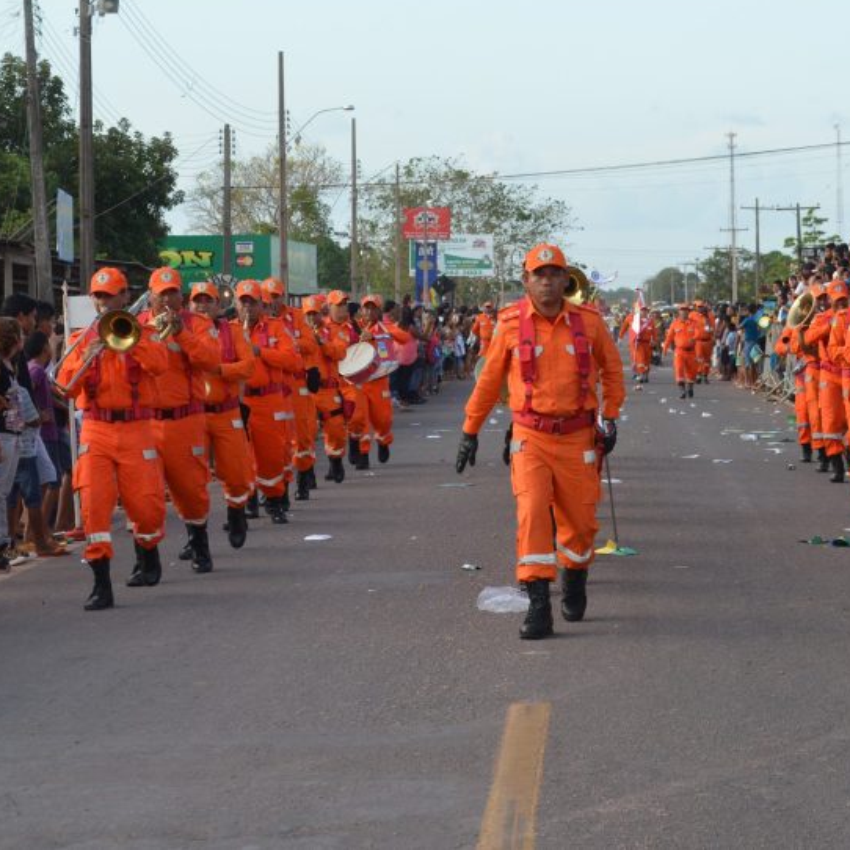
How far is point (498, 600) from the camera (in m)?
10.117
